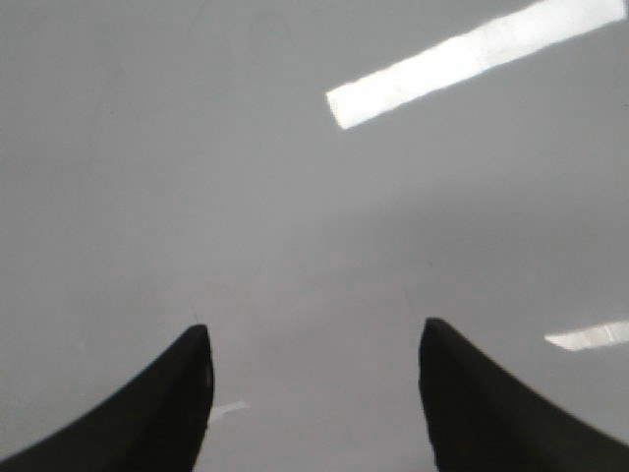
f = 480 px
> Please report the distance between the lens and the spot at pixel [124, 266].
30.8 centimetres.
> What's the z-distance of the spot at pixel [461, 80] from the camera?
25.4 centimetres.
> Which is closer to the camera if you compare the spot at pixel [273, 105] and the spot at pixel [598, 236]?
The spot at pixel [598, 236].
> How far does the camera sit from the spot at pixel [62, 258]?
32.4 centimetres.
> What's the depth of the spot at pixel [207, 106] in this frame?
30.0 centimetres.
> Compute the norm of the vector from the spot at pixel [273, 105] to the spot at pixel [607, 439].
24.9 centimetres.
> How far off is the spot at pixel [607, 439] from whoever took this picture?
6.9 centimetres.
